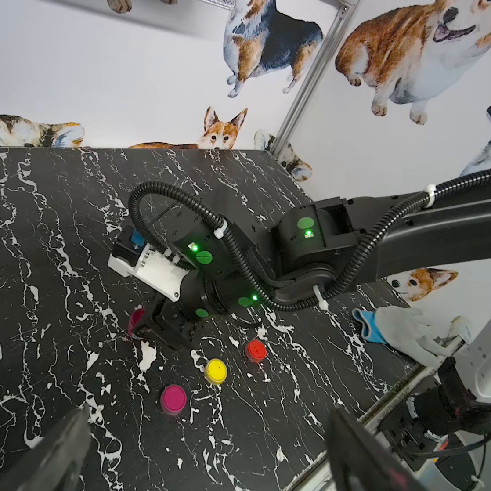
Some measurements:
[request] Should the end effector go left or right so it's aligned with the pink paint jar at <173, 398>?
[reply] Left.
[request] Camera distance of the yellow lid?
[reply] About 43.3 cm.
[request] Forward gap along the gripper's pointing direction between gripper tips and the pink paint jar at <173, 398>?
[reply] About 20.6 cm.
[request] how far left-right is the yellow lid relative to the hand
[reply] Right: 0.7 cm.
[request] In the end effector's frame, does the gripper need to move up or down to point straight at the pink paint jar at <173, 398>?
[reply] Down.
